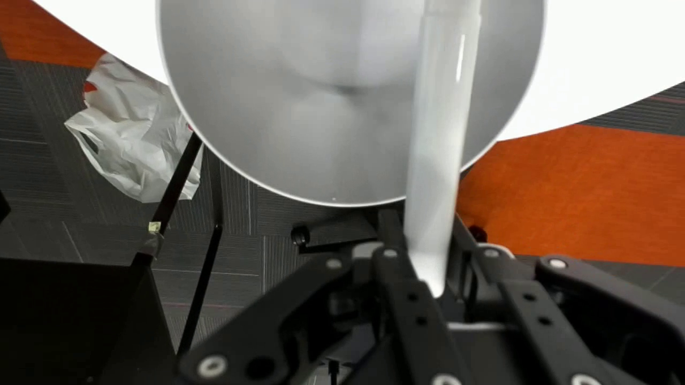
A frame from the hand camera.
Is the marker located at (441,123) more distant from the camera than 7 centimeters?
yes

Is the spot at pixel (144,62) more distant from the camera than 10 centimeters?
yes

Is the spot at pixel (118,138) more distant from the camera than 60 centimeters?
yes

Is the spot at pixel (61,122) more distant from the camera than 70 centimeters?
yes

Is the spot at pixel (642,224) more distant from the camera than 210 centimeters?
no

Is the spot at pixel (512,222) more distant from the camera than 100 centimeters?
yes

